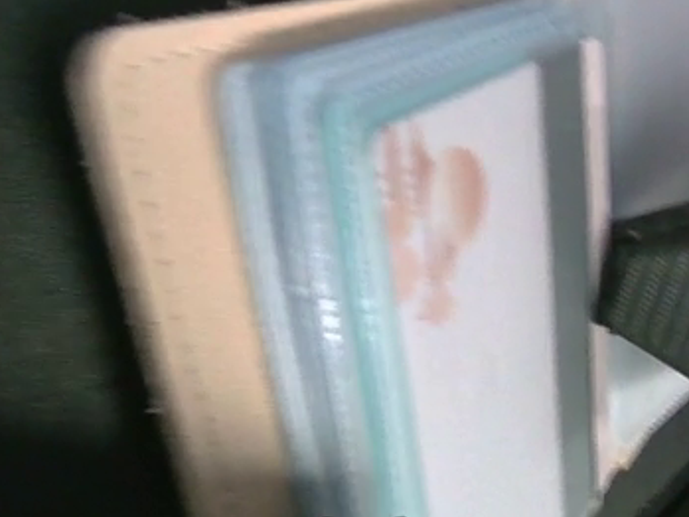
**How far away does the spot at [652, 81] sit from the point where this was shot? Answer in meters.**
0.155 meters

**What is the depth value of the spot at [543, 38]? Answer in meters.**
0.120 meters

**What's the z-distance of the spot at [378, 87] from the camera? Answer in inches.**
3.6 inches

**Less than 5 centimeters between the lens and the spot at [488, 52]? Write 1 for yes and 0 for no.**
0

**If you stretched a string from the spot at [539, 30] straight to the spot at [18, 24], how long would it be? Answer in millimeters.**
78 millimeters

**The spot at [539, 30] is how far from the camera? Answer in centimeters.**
12.0 centimeters

